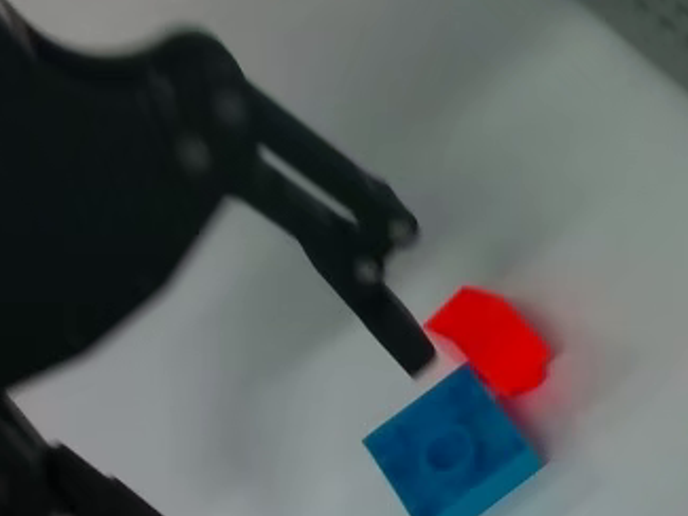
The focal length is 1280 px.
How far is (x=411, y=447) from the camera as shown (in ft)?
0.996

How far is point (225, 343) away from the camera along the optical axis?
1.195 ft

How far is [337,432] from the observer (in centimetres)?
32.9

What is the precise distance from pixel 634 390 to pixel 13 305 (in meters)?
0.143

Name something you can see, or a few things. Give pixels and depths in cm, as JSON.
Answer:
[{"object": "red block", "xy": [494, 337], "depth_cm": 30.5}]

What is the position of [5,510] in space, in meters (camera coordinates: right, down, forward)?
(-0.065, 0.049, 0.257)

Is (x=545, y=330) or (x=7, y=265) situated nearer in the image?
(x=7, y=265)

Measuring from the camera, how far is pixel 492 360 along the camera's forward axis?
11.97 inches

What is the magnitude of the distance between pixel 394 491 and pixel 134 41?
215 millimetres

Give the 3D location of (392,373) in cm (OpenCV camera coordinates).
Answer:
(1.2, 3.0, 33.1)

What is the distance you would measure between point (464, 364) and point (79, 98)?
5.17 inches

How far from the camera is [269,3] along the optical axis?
439 millimetres

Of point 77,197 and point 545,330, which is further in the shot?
point 545,330

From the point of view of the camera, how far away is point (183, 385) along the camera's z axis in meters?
0.362

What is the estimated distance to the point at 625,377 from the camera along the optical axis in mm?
298

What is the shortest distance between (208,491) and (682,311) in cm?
13.0

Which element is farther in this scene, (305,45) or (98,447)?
(305,45)

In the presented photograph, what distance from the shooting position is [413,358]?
0.300 m
